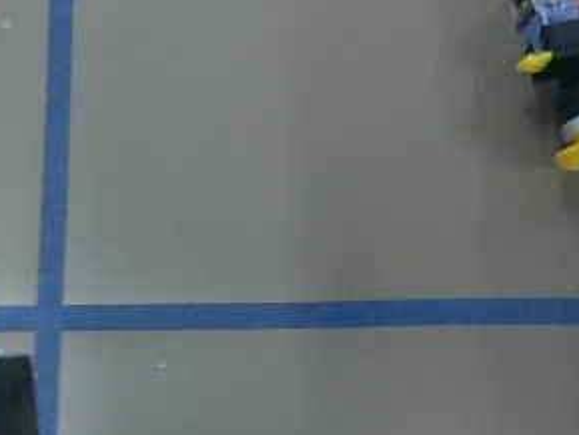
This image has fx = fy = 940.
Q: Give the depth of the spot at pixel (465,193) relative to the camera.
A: About 36.9 centimetres from the camera.
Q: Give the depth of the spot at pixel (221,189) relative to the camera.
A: About 36.4 centimetres from the camera.
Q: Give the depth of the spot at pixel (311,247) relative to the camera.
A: About 36.4 centimetres from the camera.
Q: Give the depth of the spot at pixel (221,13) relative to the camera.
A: About 37.2 centimetres from the camera.
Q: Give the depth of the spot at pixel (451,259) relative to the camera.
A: About 36.5 centimetres from the camera.
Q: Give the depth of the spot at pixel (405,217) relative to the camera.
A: About 36.7 centimetres from the camera.
